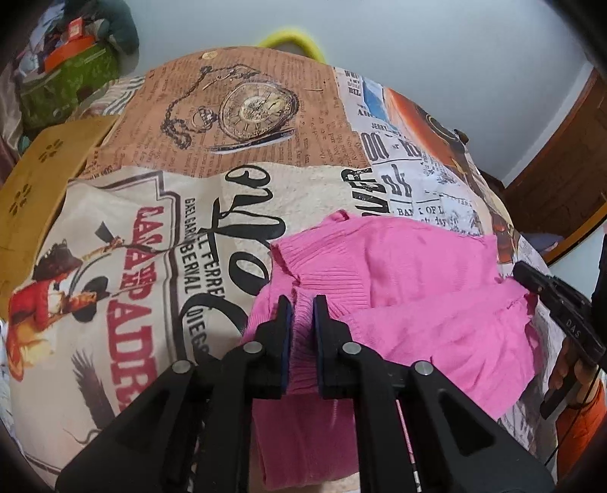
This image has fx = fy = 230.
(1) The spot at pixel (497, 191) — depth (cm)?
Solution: 155.2 cm
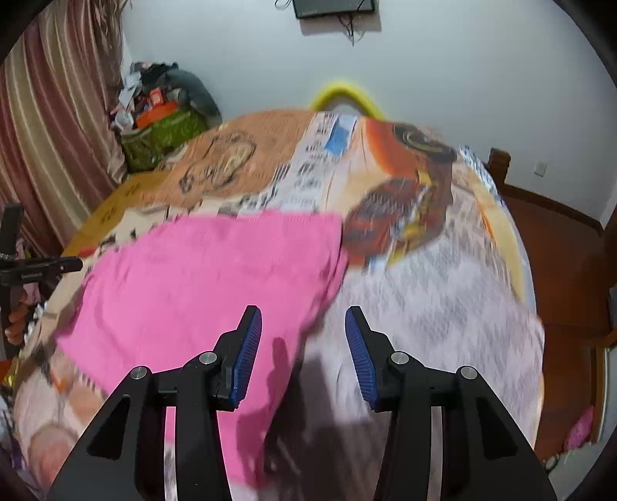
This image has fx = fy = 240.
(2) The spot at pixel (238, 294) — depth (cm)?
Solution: 19.1 cm
